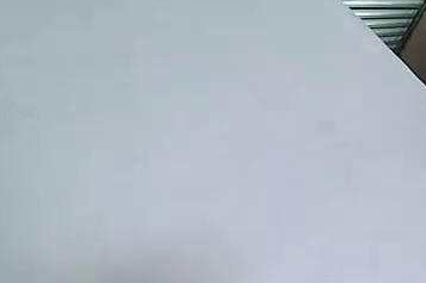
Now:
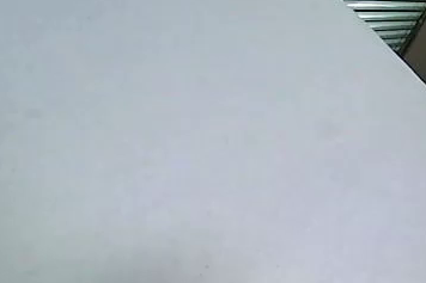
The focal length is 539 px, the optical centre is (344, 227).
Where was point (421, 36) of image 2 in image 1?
[417, 33]
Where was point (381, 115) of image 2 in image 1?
[378, 113]
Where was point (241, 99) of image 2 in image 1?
[238, 97]
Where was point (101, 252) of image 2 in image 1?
[98, 252]
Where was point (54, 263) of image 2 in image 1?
[50, 263]
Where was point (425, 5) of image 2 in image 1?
[421, 2]
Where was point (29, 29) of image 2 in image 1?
[23, 26]
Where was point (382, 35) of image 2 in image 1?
[378, 33]
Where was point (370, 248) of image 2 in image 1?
[369, 247]
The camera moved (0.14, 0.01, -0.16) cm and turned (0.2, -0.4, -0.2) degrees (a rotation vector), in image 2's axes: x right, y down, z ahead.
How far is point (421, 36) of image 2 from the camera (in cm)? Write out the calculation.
Same point in image 1: (417, 33)
Lens distortion: small
With the camera's turn undone = (417, 33) rotated by (-0.2, 0.4, 0.2) degrees = (421, 35)
Disparity in y = 35 − 36 = -1 px, too small to triangulate
Depth ≈ 97.1 cm
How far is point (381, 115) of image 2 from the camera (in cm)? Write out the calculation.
Same point in image 1: (378, 113)
Lens distortion: small
With the camera's turn undone = (378, 113) rotated by (-0.2, 0.4, 0.2) degrees = (382, 115)
Disparity in x = 382 − 381 = 1 px, too small to triangulate
Depth ≈ 40.1 cm
